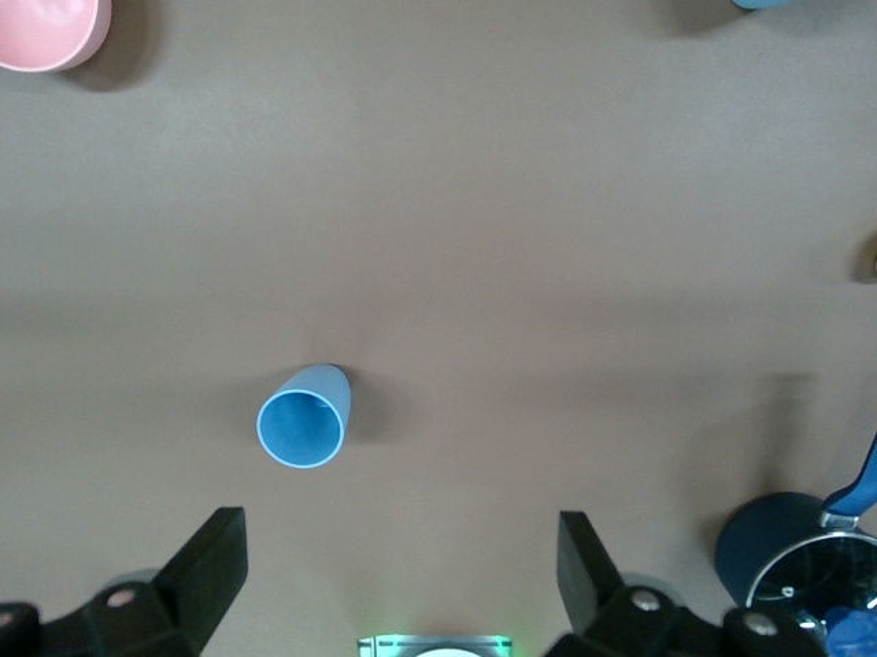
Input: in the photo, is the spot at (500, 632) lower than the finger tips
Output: yes
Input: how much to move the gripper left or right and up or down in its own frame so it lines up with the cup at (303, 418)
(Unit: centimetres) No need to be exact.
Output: 13 left and 7 down
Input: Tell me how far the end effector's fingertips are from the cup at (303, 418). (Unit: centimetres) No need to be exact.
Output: 41
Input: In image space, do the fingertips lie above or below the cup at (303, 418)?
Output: below
